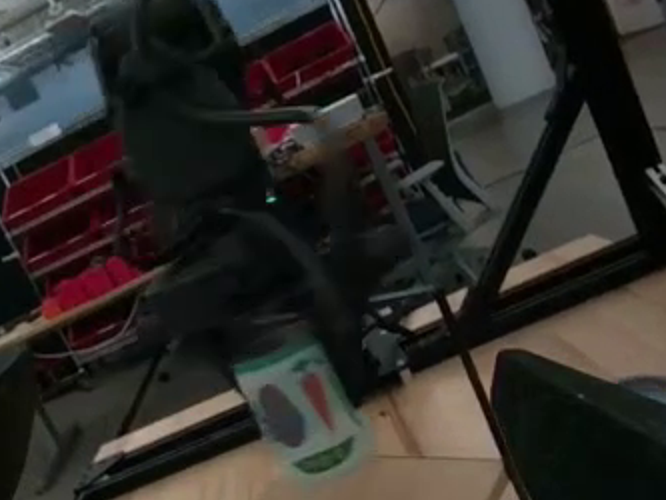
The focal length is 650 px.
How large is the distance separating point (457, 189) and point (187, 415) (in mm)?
2809

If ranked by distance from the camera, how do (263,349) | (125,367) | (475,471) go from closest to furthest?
(263,349) → (475,471) → (125,367)

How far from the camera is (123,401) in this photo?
11.741 feet

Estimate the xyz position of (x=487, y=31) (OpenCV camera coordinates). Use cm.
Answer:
(108.6, -158.7, 499.2)

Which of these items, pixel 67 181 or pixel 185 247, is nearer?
pixel 185 247

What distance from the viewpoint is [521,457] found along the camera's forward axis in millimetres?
106

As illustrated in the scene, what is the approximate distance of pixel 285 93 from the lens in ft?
11.745

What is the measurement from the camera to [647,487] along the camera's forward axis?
0.274ft

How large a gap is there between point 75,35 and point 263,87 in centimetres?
210.8

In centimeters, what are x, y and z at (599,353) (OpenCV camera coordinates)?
(24.9, 9.9, 66.3)

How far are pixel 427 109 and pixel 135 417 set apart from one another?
2.243m

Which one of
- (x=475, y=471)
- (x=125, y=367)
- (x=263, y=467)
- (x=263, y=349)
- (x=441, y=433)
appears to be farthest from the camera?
(x=125, y=367)

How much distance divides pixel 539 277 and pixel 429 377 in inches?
8.25

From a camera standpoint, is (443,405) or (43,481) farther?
(43,481)

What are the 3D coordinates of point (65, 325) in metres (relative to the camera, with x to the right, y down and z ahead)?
(-1.380, 0.386, 3.161)

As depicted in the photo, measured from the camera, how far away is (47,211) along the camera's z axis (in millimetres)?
4120

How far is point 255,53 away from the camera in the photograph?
362.0 cm

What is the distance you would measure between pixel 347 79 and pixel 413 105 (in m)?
0.385

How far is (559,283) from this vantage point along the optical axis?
81.1 centimetres

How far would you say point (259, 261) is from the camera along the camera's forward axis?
338 millimetres

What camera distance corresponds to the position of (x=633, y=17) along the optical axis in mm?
5688

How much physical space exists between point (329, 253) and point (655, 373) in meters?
0.377

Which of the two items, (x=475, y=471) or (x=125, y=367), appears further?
(x=125, y=367)
